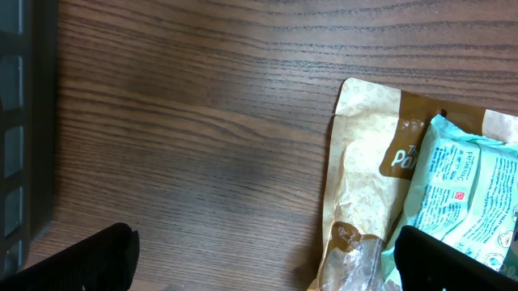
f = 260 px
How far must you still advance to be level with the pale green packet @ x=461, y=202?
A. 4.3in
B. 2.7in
B
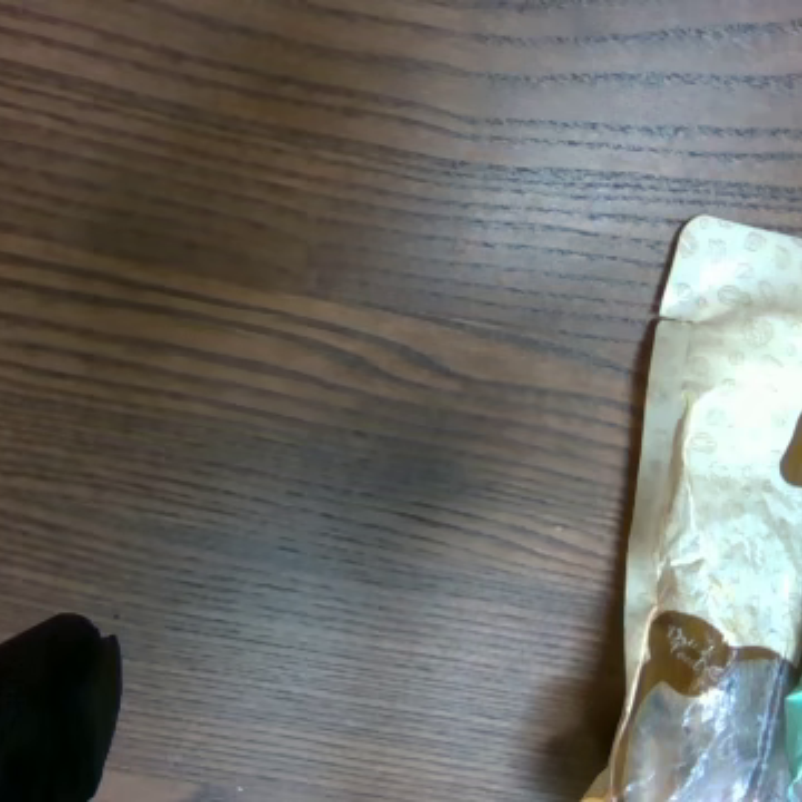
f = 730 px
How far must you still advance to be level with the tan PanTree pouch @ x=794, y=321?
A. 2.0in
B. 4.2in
B
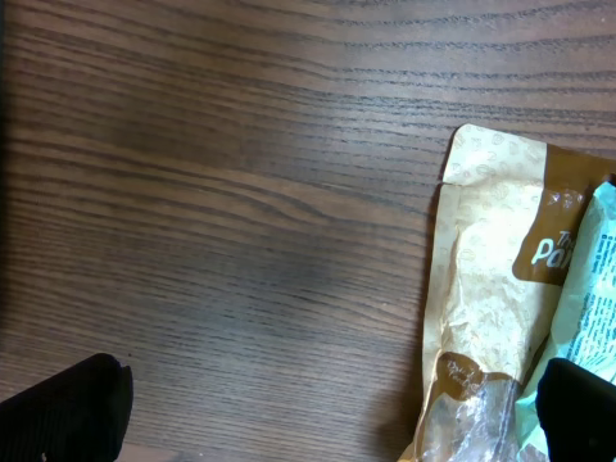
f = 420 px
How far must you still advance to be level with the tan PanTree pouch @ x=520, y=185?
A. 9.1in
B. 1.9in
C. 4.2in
C
